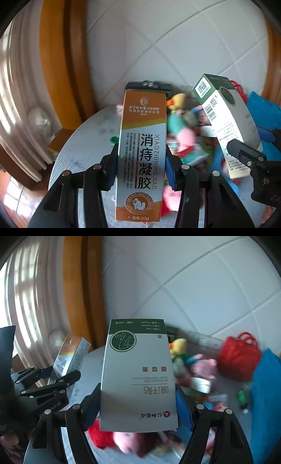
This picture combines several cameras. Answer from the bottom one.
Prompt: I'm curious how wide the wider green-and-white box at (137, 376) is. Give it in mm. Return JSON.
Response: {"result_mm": 73}

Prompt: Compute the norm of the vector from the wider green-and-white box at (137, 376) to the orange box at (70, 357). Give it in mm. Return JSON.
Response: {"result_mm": 115}

